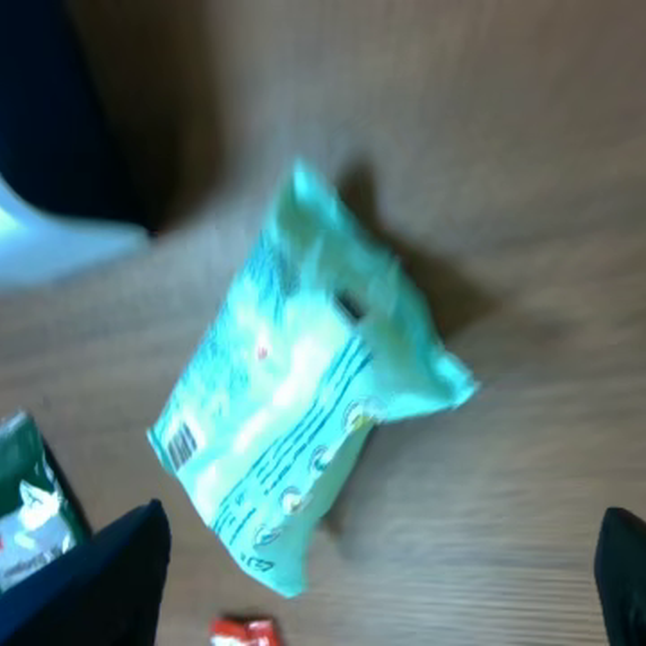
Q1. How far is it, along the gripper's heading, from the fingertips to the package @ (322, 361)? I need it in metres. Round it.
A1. 0.07 m or so.

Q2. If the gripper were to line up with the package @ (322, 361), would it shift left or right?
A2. left

